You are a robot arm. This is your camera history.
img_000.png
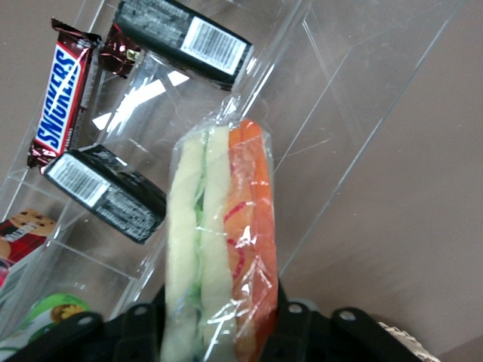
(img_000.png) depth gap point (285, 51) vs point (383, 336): 20.8cm
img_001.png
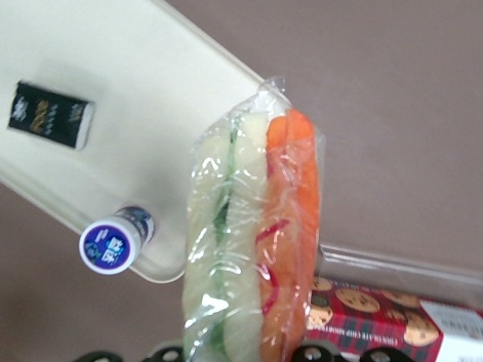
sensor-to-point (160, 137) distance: 46.1cm
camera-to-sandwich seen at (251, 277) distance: 10.9cm
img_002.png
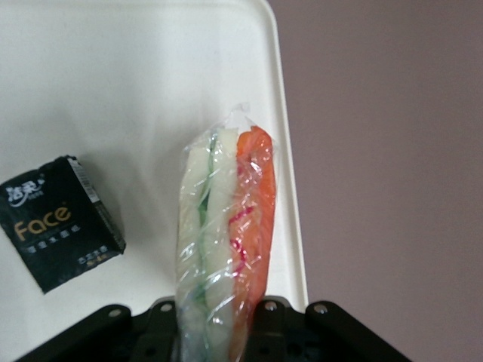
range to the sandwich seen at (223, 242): 11.0cm
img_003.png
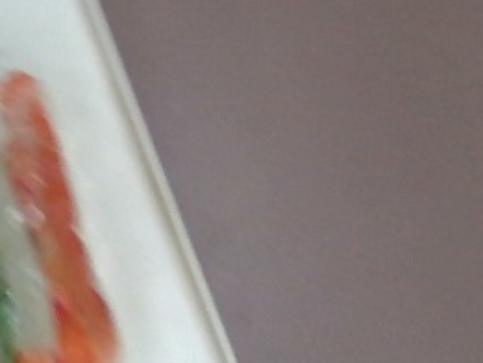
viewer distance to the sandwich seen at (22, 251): 28.8cm
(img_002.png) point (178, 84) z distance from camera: 21.9cm
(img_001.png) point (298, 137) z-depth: 12.5cm
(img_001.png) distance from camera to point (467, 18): 43.1cm
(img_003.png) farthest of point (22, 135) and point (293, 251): point (293, 251)
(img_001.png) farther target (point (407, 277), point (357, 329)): point (407, 277)
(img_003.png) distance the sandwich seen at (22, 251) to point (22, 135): 4.8cm
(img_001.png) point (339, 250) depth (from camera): 47.2cm
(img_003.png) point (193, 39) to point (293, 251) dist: 11.5cm
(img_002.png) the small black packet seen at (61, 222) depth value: 17.7cm
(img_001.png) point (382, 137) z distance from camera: 45.4cm
